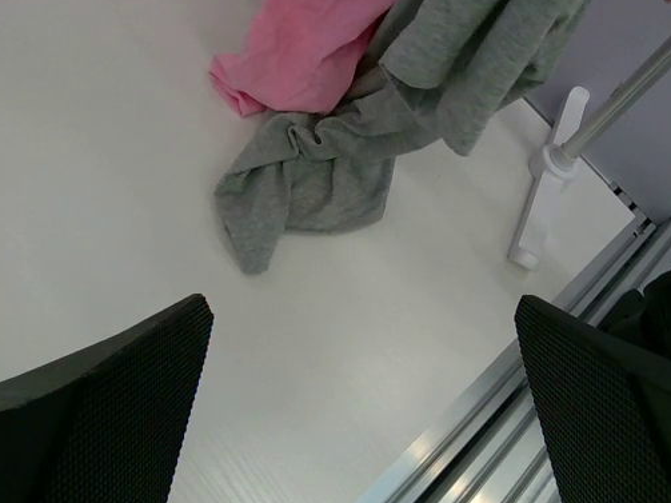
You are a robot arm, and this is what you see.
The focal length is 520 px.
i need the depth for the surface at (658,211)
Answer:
Its depth is about 0.729 m.
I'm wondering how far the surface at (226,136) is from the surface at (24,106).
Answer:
The distance is about 0.171 m.
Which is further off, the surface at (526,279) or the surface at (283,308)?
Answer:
The surface at (526,279) is the more distant one.
